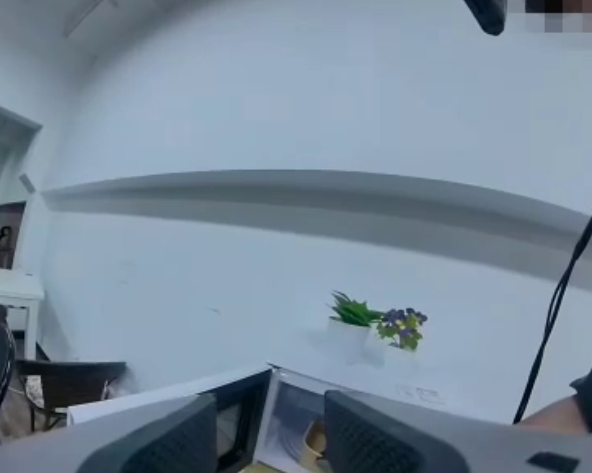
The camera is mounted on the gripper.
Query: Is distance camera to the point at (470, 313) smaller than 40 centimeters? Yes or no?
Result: No.
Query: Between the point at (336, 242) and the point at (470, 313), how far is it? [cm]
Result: About 46.1 centimeters.
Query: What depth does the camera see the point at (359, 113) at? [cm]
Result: About 71.0 centimeters.
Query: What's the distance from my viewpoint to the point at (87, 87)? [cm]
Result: About 177.2 centimeters.
